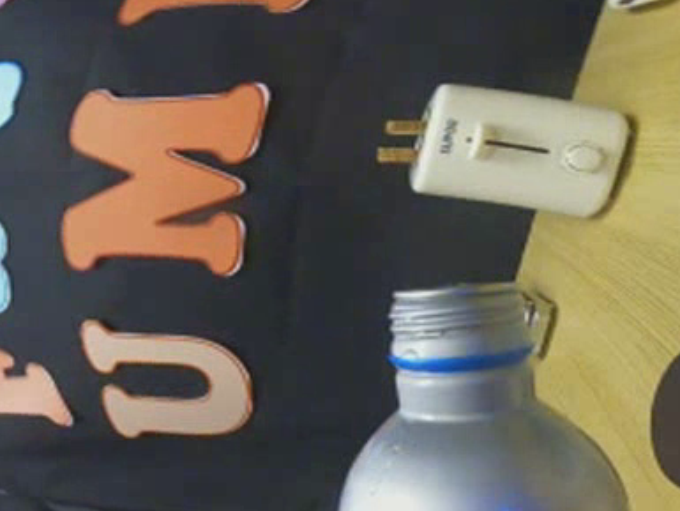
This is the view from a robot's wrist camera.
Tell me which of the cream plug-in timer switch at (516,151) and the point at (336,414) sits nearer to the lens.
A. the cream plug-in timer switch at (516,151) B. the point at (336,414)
A.
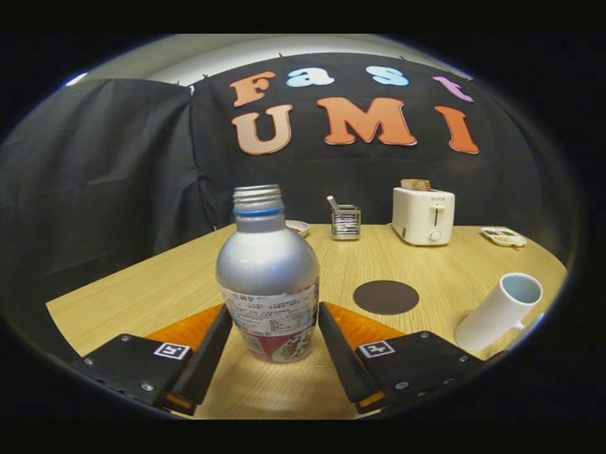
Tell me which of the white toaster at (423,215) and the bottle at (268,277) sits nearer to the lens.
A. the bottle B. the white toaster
A.
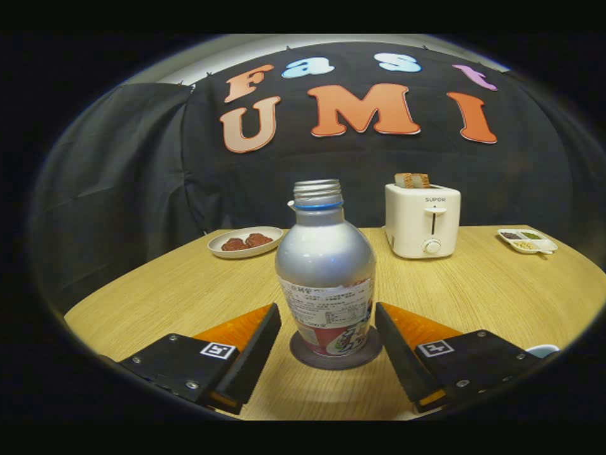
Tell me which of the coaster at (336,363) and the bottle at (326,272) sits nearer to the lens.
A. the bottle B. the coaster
A.
